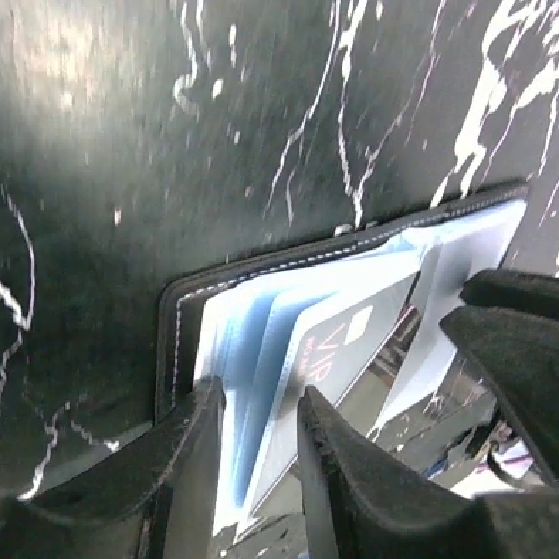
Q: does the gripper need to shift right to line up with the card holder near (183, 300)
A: Nope
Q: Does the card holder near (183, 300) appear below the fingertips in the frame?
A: Nope
